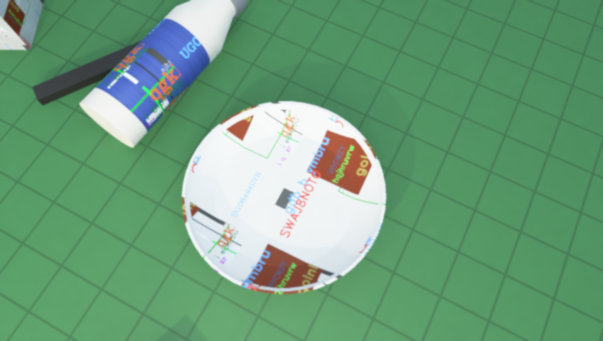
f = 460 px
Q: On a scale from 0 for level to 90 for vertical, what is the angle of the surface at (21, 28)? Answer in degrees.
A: 90
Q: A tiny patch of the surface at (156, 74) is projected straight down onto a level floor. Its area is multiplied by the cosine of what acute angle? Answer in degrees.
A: 34
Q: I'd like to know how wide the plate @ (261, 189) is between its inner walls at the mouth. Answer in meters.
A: 0.141
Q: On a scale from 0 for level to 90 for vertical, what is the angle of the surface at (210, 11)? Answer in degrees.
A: 33
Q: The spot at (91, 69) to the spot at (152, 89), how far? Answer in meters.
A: 0.081
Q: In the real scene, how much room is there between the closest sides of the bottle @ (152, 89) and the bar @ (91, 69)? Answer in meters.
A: 0.008
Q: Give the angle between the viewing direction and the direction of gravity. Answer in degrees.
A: 22
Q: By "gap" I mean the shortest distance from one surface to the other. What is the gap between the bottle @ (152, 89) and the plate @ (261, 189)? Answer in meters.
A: 0.039
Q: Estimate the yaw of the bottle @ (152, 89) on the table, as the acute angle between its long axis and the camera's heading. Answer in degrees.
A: 34
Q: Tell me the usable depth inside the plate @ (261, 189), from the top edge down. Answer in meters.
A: 0.016
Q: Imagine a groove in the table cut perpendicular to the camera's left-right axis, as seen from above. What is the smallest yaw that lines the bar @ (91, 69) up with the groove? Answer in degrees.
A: 61
